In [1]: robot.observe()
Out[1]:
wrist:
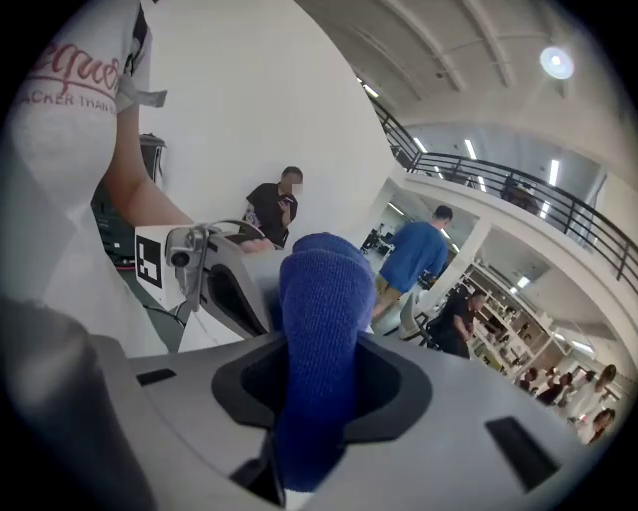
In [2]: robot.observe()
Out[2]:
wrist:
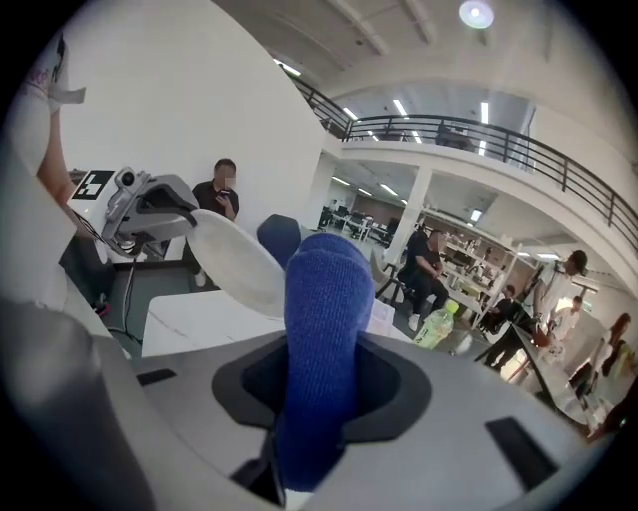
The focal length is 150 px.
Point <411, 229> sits 270 centimetres from the camera.
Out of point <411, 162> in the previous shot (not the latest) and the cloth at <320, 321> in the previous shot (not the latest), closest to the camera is the cloth at <320, 321> in the previous shot (not the latest).
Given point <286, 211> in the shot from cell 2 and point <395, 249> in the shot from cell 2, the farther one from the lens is point <395, 249> in the shot from cell 2.
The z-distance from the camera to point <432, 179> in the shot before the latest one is 278 centimetres.
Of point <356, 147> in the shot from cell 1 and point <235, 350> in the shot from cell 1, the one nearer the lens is point <235, 350> in the shot from cell 1.
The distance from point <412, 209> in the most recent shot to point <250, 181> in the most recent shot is 279 centimetres.
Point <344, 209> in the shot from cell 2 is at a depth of 575 centimetres.
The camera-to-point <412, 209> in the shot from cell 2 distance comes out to 257 centimetres.
